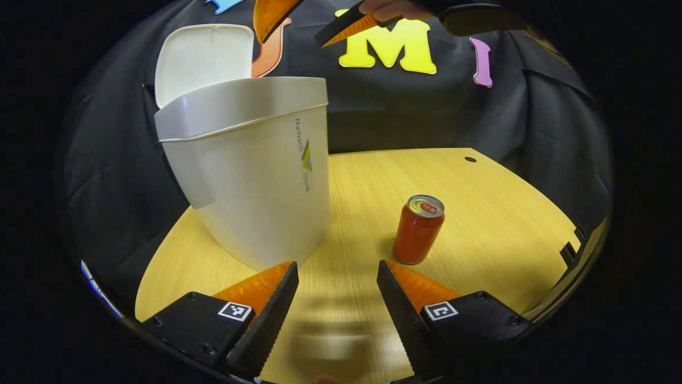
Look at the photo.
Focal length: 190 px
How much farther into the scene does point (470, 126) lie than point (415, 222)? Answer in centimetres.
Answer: About 38.5 cm.
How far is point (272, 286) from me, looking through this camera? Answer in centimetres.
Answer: The depth is 10.2 cm.
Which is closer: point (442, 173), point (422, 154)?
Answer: Point (442, 173) is closer.
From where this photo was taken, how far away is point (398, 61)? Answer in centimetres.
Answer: About 42.8 cm from the camera.
